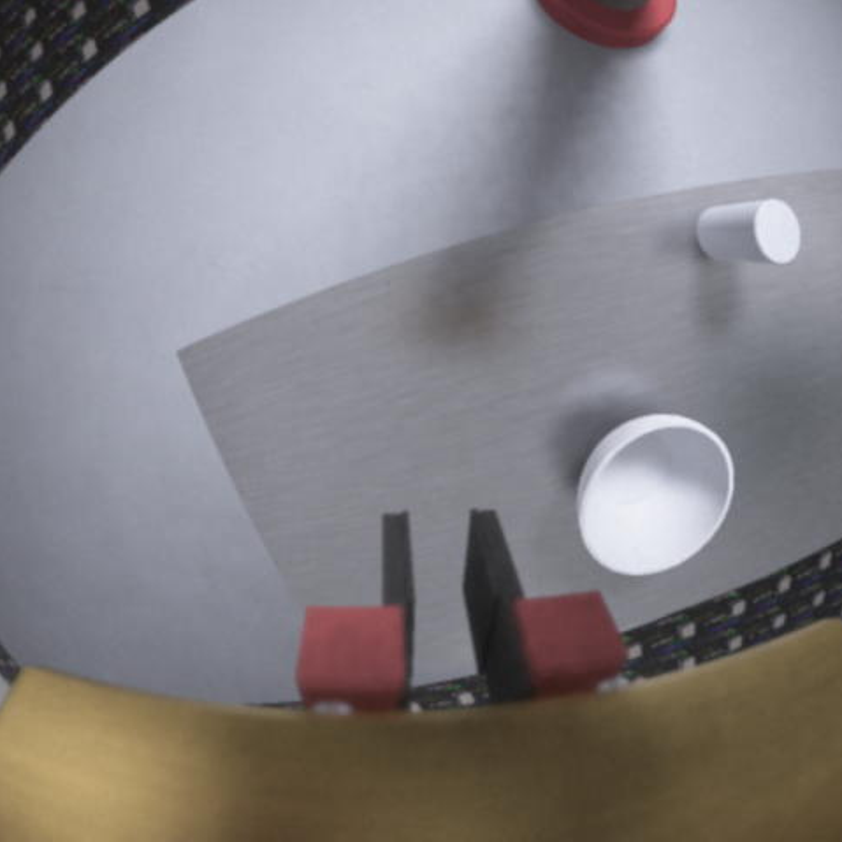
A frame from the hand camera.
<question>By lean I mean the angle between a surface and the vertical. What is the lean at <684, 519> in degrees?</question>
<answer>22 degrees.</answer>
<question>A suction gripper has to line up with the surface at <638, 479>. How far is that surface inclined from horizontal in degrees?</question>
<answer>0 degrees.</answer>
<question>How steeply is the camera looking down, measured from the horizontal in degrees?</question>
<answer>70 degrees.</answer>
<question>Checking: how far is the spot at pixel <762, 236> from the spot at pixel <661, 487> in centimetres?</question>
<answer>17.5 cm.</answer>
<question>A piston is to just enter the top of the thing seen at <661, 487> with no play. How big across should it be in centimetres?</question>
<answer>9.4 cm.</answer>
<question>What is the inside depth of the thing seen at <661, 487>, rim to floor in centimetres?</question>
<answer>4.7 cm.</answer>
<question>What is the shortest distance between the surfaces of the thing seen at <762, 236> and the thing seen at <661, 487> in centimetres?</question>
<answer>9.5 cm.</answer>
